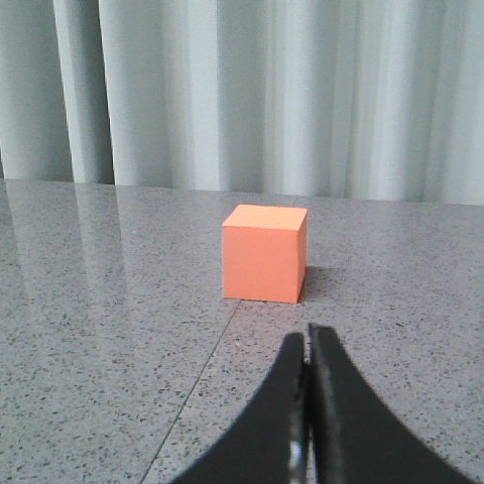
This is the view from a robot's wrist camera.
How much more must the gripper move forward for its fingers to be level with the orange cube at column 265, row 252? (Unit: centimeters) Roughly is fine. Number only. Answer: 26
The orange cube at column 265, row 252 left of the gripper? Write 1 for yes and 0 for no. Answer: 1
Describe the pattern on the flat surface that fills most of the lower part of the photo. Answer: It is grey and covered in fine dark and light speckles.
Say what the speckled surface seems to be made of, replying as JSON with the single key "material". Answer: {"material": "granite or a similar speckled stone"}
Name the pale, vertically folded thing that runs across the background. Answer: It looks like a curtain.
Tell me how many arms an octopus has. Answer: An octopus has eight arms.
